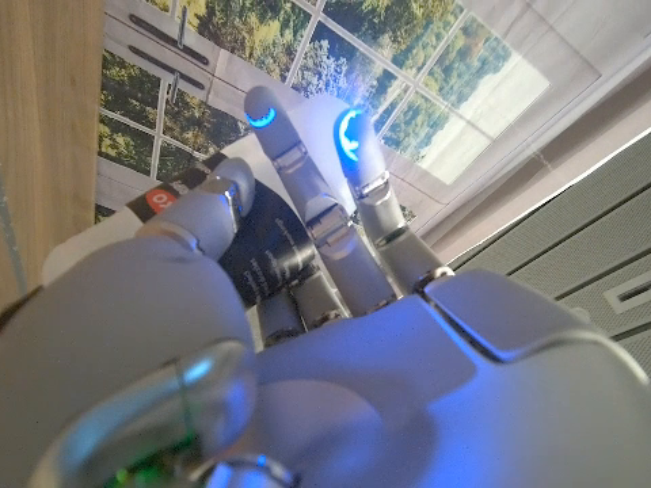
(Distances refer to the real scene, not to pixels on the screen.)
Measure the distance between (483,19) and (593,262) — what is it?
3.550 feet

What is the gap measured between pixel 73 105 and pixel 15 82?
0.14 metres

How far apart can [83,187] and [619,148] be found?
105.7 cm

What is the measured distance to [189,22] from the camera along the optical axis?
49.1cm

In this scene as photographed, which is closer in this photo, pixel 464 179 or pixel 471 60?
pixel 471 60

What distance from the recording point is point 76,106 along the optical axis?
503 millimetres

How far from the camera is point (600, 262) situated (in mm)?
1123

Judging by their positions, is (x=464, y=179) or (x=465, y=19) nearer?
(x=465, y=19)

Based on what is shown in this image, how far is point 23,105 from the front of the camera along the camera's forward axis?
0.39 metres

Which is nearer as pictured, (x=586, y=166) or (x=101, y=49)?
(x=101, y=49)

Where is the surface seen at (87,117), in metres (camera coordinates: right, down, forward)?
(-0.427, -0.208, 0.547)

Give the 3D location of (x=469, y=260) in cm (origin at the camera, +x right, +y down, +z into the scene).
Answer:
(75.1, 8.3, 158.4)

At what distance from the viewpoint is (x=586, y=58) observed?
19.47 inches

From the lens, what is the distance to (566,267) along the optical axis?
3.968 feet

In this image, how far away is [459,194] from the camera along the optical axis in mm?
696

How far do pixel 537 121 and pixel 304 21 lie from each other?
448mm

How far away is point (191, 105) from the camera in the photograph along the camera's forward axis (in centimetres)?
58.2
